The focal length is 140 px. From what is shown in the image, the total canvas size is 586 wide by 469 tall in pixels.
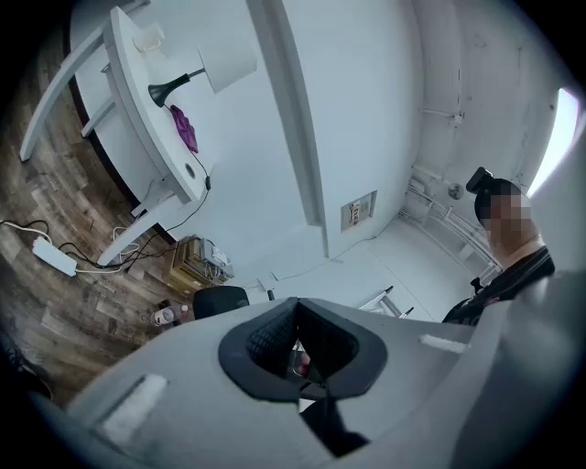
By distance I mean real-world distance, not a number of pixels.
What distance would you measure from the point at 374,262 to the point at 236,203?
75.76 inches

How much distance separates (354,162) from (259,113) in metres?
0.860

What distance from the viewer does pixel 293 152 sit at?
983 millimetres

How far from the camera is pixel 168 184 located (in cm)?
35.7

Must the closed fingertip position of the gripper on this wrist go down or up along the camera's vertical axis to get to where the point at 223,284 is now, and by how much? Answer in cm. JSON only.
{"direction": "down", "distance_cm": 45.4}

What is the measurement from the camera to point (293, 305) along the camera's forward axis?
0.094 meters

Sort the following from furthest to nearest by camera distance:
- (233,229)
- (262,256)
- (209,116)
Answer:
(262,256)
(233,229)
(209,116)

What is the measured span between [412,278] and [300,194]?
1886 millimetres

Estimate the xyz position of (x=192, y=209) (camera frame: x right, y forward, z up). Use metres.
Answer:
(-0.785, 0.925, 0.166)

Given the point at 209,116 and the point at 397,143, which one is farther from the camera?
the point at 397,143

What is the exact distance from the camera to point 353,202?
146.0cm

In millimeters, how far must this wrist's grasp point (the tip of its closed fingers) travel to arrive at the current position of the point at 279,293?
1840

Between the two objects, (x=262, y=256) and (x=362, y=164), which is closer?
(x=362, y=164)

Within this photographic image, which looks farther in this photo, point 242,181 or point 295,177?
point 295,177

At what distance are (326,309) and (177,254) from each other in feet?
4.079

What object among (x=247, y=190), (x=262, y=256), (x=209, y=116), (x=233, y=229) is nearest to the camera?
(x=209, y=116)

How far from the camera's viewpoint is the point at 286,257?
5.496 ft

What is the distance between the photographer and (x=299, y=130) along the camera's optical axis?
0.891m

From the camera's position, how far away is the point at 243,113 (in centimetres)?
68.9

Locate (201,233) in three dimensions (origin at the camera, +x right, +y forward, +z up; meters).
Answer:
(-0.796, 1.065, -0.020)

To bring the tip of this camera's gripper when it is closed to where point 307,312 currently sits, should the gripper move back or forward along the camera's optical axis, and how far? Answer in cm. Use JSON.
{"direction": "back", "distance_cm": 2.0}

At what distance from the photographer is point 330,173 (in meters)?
1.069

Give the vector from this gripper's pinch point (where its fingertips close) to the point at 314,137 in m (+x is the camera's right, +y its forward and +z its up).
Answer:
(0.129, 0.738, 0.695)

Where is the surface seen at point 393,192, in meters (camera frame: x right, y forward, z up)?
(1.372, 1.662, 0.531)

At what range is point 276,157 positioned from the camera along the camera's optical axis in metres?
0.961

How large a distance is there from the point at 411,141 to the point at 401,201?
100.6cm

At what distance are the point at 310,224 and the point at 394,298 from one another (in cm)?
143.1
